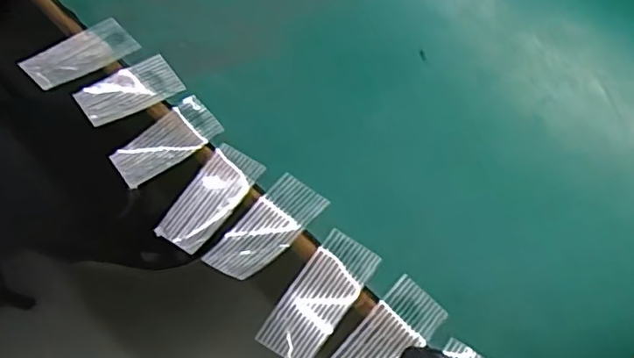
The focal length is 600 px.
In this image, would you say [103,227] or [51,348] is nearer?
[103,227]

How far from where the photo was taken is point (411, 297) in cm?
20.8

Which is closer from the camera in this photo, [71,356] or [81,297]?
[81,297]

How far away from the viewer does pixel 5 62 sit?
568 millimetres

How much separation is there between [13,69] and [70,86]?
39.9cm

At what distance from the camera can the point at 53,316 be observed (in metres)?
1.085

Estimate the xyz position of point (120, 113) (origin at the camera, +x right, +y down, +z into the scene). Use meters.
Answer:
(-0.078, -0.026, 0.237)

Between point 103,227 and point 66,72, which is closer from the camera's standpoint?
point 66,72

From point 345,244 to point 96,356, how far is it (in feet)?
3.981

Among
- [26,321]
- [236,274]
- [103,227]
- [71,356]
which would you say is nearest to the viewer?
[236,274]

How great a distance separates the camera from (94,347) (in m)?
1.254

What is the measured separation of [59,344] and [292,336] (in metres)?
1.114

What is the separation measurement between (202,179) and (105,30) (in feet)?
0.255

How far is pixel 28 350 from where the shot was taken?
1.092m

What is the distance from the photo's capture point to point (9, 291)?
3.078 feet

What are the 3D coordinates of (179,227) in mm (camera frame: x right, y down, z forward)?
(-50, 18, 218)

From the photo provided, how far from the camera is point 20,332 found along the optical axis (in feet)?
3.489

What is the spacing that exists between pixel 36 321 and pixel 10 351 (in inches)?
2.99

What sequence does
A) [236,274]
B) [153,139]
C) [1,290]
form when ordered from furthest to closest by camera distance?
[1,290] → [153,139] → [236,274]

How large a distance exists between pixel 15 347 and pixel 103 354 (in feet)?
0.799

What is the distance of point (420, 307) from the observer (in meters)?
0.207

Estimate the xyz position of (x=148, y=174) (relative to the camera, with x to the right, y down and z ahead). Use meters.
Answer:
(-0.064, -0.002, 0.228)

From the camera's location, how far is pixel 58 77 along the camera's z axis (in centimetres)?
23.5
